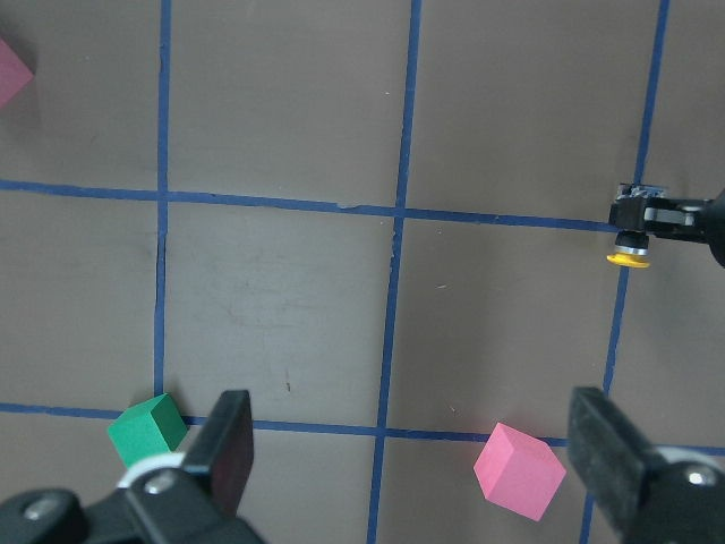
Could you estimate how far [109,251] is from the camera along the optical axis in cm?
53.6

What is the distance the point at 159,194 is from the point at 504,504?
46.0 centimetres

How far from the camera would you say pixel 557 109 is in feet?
1.718

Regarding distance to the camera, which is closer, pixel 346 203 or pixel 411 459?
pixel 346 203

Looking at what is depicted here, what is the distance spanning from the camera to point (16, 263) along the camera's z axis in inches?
21.10

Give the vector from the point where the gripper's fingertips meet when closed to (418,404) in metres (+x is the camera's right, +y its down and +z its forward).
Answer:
(0.039, 0.105, 0.408)

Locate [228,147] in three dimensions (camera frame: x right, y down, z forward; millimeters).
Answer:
(-141, -121, 523)

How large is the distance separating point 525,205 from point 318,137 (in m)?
0.218

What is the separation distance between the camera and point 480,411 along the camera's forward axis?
1.868 feet

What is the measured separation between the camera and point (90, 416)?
56.2 centimetres

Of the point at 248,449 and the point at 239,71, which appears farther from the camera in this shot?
the point at 239,71

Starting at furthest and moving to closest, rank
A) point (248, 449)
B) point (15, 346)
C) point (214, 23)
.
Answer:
point (15, 346), point (214, 23), point (248, 449)

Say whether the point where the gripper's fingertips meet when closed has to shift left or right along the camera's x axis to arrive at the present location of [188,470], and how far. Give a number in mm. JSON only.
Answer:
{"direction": "left", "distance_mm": 49}

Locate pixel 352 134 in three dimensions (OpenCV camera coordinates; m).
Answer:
(-0.018, -0.134, 0.523)

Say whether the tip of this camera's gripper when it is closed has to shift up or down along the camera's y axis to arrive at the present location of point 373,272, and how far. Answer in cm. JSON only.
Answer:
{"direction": "up", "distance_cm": 3.6}

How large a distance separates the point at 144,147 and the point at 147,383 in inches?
9.57

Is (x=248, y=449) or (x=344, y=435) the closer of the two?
(x=248, y=449)

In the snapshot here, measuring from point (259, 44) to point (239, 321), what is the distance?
0.901 ft

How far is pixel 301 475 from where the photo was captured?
577 mm

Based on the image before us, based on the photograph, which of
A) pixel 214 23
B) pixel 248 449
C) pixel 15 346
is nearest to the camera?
pixel 248 449

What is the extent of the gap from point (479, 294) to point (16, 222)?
475mm

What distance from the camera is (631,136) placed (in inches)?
20.82

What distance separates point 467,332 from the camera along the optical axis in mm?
556

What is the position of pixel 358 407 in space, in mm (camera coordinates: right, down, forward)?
(-14, 147, 566)

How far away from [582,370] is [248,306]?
35.9 cm

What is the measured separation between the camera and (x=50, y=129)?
1.696 ft

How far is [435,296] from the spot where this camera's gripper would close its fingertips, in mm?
394
